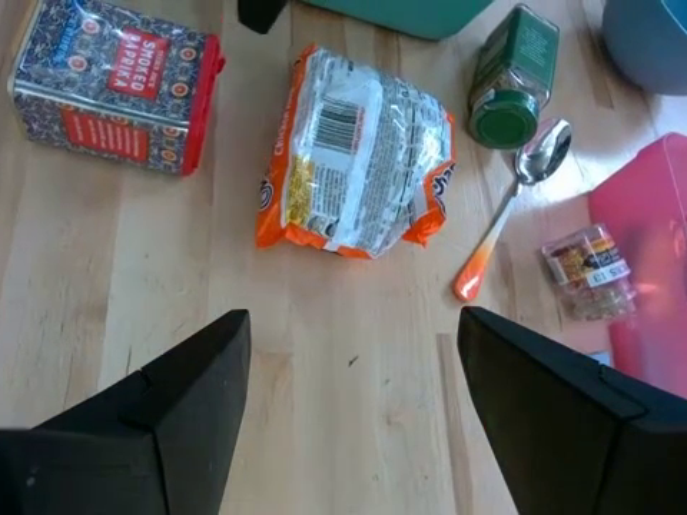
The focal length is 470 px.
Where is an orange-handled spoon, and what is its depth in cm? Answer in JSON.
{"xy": [477, 268], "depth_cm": 29.6}
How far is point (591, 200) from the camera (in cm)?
35.7
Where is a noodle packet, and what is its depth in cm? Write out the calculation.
Position in the image: (355, 149)
Edges: (276, 145), (450, 171)
Size in pixels = sqrt((450 - 276)**2 + (171 - 145)**2) = 176 px
True size ~ 10.3 cm
Distance from the camera = focal length * true size / size in pixels = 470 * 10.3 / 176 = 27.5 cm
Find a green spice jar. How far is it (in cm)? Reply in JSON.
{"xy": [513, 77], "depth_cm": 31.4}
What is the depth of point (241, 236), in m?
0.252
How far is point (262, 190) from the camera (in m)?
0.247
